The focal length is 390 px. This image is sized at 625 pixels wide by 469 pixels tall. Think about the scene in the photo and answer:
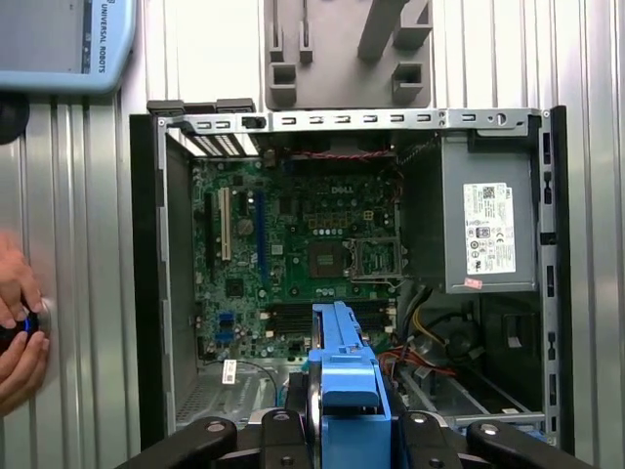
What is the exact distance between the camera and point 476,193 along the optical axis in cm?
32.9

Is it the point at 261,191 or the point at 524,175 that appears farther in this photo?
the point at 261,191

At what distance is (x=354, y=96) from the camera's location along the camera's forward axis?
1.568ft

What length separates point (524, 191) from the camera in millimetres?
329

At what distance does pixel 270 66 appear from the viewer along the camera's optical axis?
43.9 cm

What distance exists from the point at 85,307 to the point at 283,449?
478 millimetres

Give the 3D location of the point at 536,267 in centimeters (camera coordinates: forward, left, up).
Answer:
(33.0, -19.3, -2.4)

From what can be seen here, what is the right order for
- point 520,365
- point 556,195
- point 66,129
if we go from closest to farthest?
point 556,195 < point 520,365 < point 66,129

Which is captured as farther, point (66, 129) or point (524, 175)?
point (66, 129)

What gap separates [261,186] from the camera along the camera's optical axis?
1.528 ft

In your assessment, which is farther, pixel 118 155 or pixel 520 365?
pixel 118 155

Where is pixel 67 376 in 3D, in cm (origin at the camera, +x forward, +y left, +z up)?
(48.0, 30.8, -17.2)

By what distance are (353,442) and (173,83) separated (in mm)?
480

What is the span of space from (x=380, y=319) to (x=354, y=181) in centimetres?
17.0

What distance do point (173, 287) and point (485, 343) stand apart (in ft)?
1.206

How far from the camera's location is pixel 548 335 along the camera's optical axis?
1.054 feet

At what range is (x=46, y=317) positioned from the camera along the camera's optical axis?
18.66 inches

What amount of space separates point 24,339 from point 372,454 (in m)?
0.489

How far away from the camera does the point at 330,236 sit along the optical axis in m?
0.468

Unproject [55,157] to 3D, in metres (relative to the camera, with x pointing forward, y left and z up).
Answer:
(0.476, 0.321, 0.102)

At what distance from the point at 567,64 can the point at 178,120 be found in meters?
0.489

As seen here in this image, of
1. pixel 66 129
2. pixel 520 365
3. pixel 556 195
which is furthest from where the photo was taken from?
pixel 66 129

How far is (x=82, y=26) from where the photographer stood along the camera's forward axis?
44.4 centimetres
